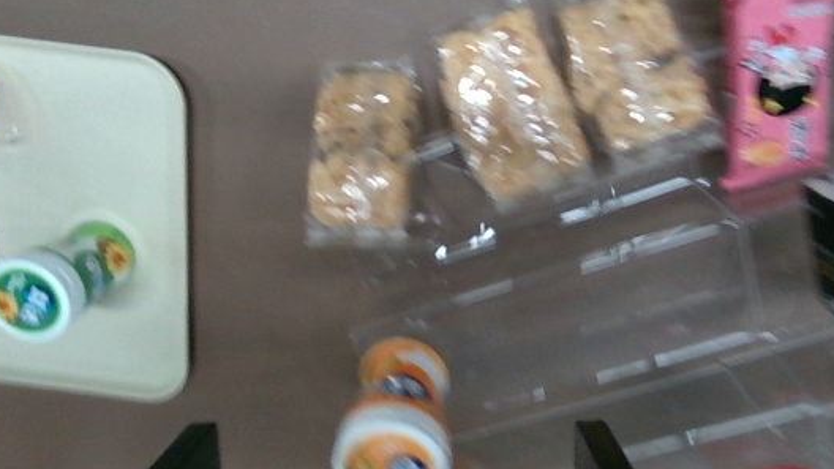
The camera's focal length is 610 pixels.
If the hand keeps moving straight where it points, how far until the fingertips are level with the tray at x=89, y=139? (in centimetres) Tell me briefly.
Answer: Approx. 27.9 cm.
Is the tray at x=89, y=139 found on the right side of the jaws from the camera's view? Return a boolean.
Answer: false
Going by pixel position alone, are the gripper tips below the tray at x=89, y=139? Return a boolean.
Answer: True.
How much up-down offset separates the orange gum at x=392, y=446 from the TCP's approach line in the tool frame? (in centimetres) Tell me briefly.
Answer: Just 7.0 cm down.
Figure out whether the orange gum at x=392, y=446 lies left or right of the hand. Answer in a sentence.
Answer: That's left.
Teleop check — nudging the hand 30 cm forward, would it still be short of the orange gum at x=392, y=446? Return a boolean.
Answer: false
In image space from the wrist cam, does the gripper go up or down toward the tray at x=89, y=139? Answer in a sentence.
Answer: It has to go up to point at the tray at x=89, y=139.
